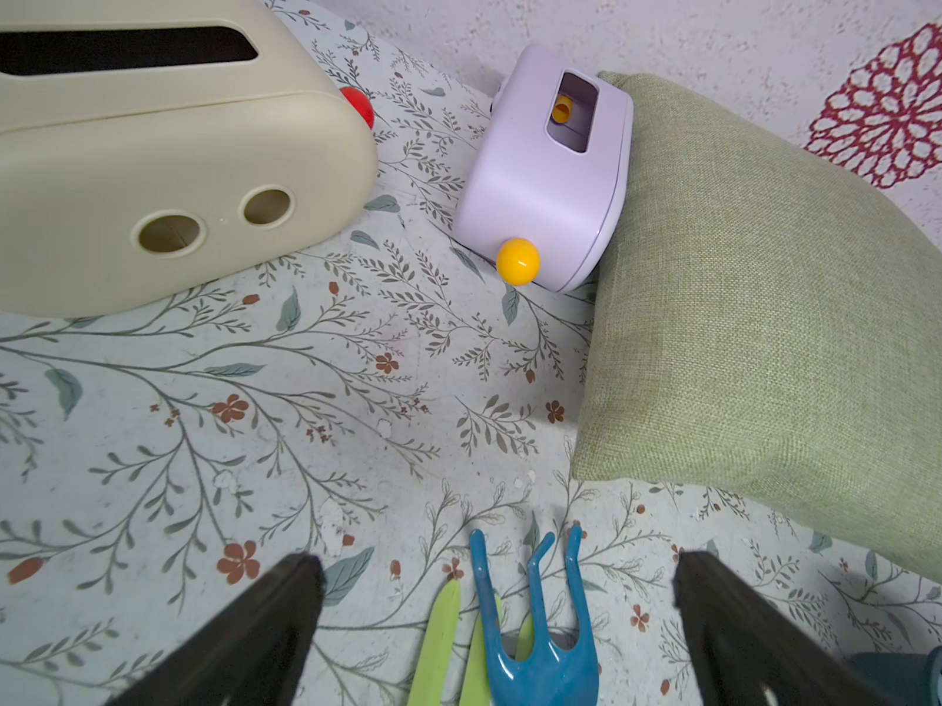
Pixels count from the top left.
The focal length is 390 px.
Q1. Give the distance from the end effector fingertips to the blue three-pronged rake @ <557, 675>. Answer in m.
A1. ~0.161 m.

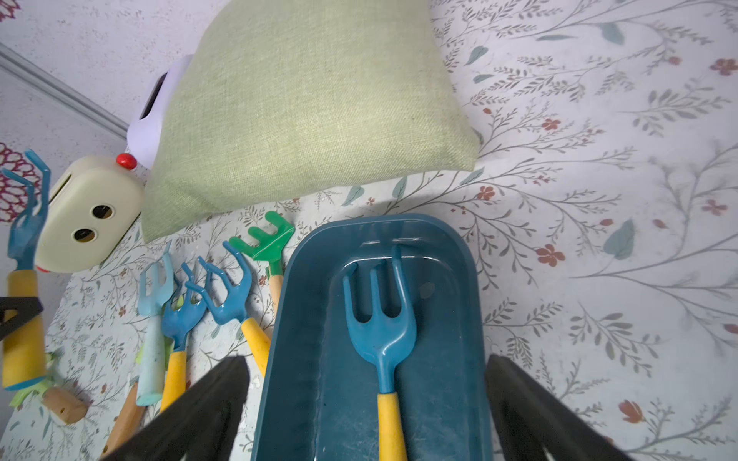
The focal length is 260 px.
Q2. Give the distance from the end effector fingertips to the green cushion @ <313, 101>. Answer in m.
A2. ~0.212 m.

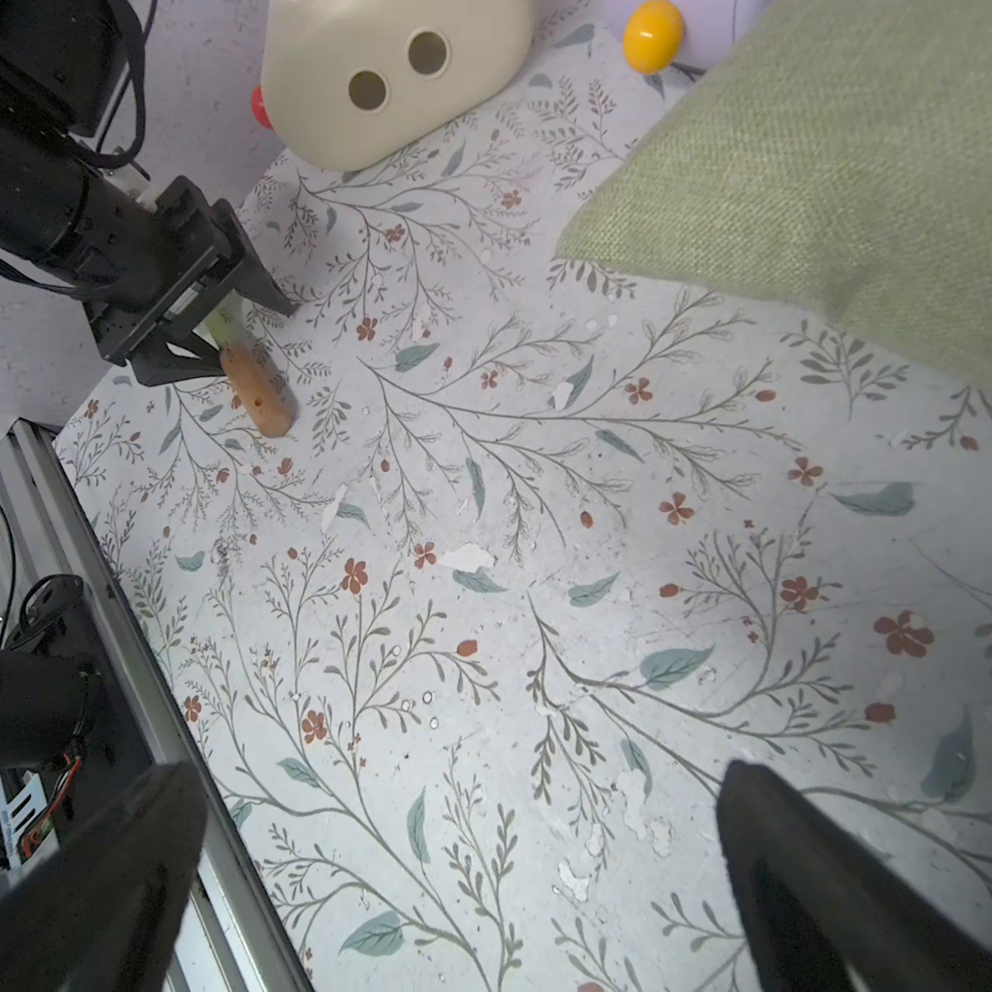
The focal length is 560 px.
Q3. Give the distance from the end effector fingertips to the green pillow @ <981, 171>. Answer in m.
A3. ~0.195 m.

